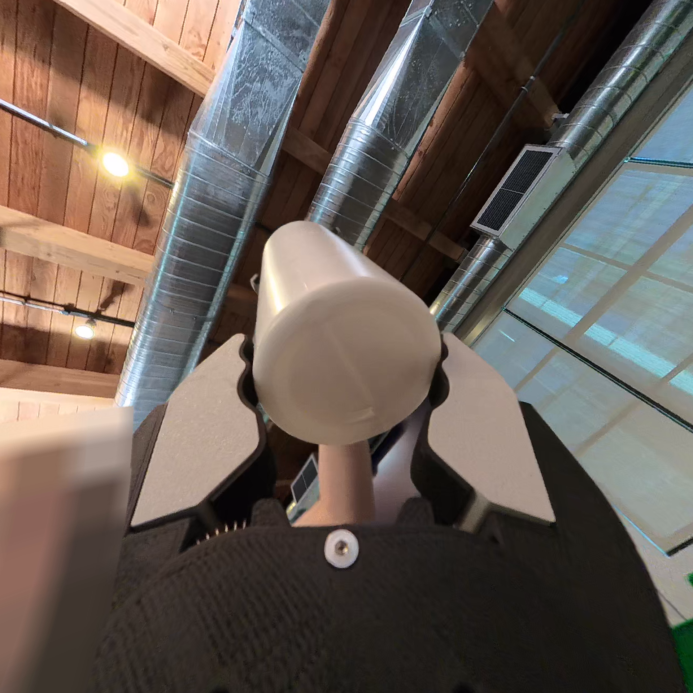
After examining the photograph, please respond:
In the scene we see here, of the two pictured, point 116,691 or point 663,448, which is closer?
point 116,691

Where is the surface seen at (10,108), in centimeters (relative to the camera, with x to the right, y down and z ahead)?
(-180.5, -127.9, 156.3)

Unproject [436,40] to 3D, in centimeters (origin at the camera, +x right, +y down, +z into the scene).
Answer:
(46.7, -159.5, 151.4)

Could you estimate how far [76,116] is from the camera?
5.617 feet

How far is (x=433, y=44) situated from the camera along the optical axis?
59.81 inches

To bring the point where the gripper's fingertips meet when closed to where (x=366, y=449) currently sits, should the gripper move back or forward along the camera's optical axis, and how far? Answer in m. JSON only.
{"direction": "forward", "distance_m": 0.344}

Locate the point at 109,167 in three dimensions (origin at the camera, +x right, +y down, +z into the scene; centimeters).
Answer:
(-141.3, -106.5, 173.2)

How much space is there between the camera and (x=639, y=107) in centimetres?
244.5

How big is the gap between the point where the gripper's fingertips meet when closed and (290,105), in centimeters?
189.7

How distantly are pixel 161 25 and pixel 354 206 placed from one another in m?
1.435

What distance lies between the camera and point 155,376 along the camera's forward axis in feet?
7.113

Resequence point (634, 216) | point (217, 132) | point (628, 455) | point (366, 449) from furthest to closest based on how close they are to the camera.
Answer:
point (634, 216) > point (628, 455) > point (217, 132) > point (366, 449)

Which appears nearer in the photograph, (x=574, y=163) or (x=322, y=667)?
(x=322, y=667)

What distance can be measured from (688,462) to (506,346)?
144.7 centimetres

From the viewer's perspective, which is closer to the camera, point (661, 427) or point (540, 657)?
point (540, 657)

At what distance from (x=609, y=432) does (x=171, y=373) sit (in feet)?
11.015

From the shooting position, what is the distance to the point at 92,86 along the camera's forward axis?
1.668m

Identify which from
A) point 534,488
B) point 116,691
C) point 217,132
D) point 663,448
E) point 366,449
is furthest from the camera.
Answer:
point 663,448

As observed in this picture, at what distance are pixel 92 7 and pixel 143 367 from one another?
1897 mm

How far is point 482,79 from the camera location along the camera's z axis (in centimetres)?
233.8

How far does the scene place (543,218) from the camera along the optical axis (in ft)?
9.272

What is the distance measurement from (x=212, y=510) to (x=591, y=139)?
10.301 feet

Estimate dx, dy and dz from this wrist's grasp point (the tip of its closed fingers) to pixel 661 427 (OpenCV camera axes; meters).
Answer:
(2.171, 0.566, 1.860)

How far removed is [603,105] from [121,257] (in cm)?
353.3

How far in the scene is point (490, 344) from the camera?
122.71 inches

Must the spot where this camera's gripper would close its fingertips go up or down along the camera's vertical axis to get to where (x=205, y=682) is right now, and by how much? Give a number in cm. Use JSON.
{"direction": "down", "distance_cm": 5.0}

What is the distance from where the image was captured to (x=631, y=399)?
216.0 cm
